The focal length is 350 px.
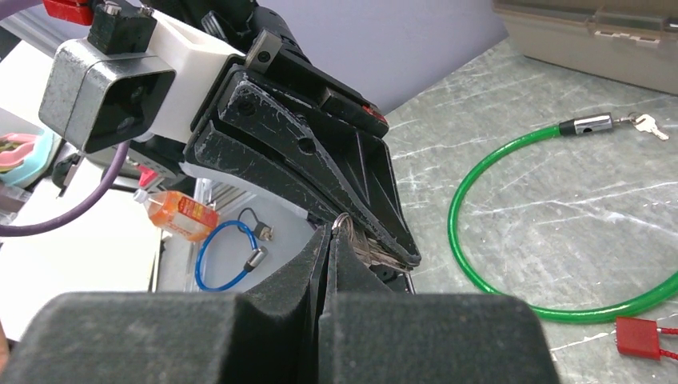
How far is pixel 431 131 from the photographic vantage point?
0.637 metres

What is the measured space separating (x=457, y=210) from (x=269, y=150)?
0.407 meters

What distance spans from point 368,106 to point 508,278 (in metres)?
0.335

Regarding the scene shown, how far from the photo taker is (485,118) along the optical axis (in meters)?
0.579

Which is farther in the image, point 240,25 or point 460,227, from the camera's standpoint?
point 460,227

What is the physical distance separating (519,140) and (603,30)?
6.47 inches

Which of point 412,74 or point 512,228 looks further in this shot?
point 412,74

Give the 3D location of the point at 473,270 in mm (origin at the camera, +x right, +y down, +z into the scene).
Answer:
(172, 107, 462)

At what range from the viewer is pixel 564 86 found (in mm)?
521

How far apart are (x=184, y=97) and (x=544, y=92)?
21.66 inches

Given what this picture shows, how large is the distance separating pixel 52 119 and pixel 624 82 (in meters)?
0.608

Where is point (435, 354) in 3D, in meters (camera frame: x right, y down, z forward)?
(0.008, 0.014, 0.030)

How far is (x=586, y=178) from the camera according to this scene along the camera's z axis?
0.439m

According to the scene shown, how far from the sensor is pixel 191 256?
934 millimetres

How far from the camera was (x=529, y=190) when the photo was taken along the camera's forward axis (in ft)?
1.559

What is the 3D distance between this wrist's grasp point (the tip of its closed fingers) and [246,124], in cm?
6.5

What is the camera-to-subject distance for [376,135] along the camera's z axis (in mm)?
217

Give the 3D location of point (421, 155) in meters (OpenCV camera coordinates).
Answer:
(0.137, -0.062, 0.622)

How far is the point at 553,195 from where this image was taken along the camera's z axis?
0.453 m

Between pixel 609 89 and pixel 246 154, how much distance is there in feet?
1.748

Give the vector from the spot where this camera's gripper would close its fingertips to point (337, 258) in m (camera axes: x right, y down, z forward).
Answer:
(0.003, 0.002, -0.045)

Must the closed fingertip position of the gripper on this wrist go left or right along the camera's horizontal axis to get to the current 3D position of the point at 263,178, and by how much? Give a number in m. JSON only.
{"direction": "left", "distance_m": 0.037}

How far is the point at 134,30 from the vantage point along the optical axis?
13.4cm

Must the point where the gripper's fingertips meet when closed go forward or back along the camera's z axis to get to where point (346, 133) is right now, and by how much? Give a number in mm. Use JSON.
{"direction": "forward", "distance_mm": 51}

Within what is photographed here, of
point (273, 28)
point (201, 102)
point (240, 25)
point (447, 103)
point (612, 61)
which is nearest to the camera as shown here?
point (201, 102)

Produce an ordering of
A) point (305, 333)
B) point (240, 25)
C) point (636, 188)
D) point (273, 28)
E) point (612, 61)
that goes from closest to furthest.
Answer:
point (305, 333) < point (240, 25) < point (273, 28) < point (636, 188) < point (612, 61)

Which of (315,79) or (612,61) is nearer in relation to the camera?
(315,79)
